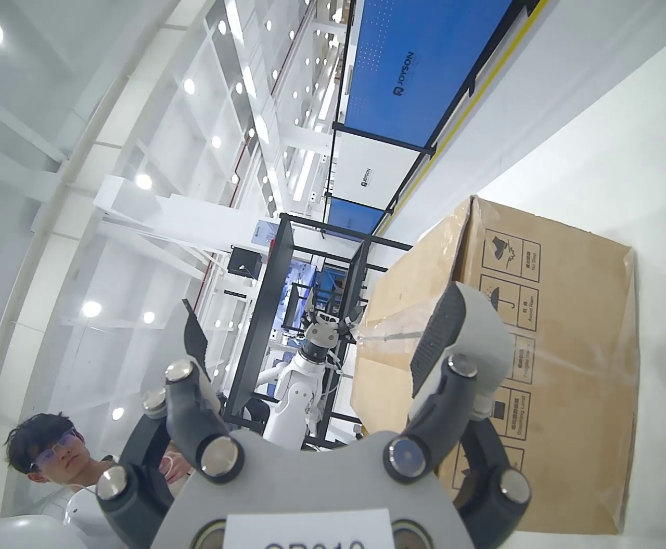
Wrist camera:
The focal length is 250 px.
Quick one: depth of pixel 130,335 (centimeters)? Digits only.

418.0

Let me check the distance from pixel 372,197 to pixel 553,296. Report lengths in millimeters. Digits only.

3744

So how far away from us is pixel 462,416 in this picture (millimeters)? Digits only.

66

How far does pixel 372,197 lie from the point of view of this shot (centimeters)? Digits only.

371.2

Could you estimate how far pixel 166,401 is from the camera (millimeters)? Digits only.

72

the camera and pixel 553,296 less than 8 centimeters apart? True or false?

False.

